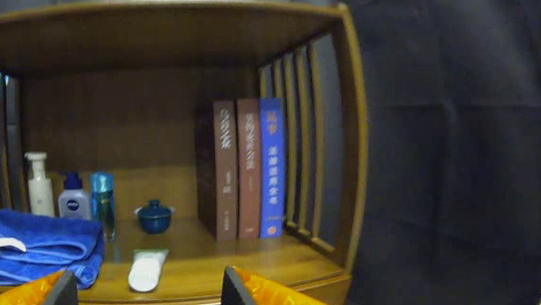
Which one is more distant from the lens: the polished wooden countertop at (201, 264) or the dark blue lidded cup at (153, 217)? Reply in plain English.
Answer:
The dark blue lidded cup.
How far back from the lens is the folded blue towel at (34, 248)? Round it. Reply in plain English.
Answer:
0.29 m, roughly.
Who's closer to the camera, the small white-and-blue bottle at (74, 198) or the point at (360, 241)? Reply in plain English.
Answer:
The small white-and-blue bottle at (74, 198) is the nearer one.
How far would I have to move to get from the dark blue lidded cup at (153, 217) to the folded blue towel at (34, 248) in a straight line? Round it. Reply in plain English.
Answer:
About 0.24 m, straight-line.
